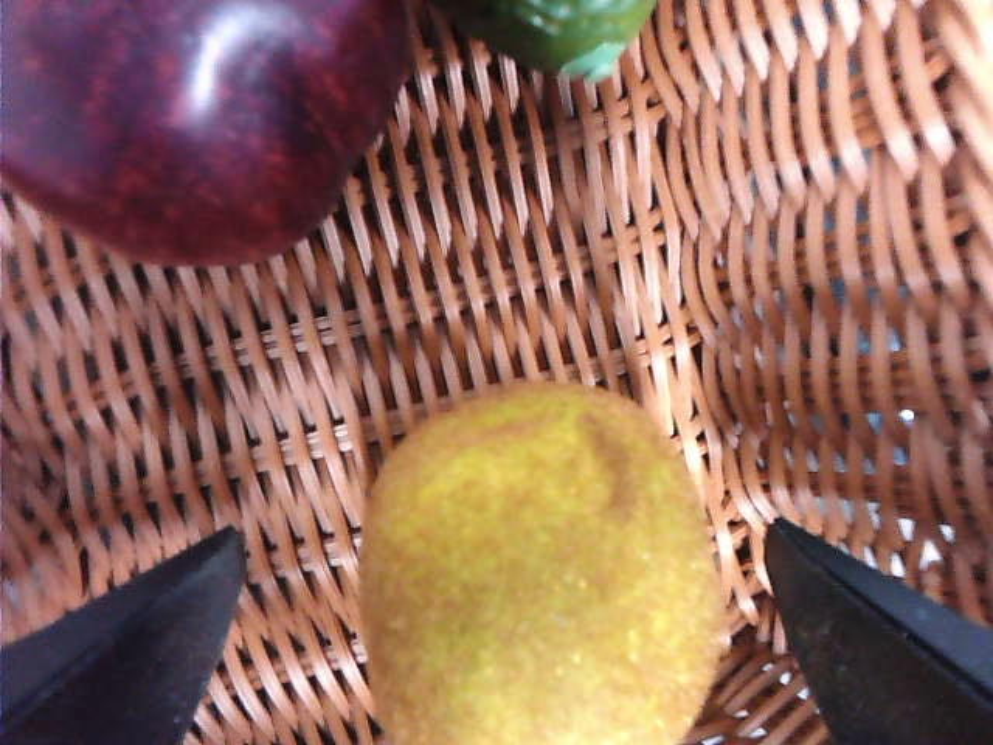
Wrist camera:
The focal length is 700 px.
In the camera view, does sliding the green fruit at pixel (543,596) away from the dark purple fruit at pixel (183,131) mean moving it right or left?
right
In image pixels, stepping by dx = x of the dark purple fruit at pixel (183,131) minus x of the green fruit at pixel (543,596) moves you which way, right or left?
left
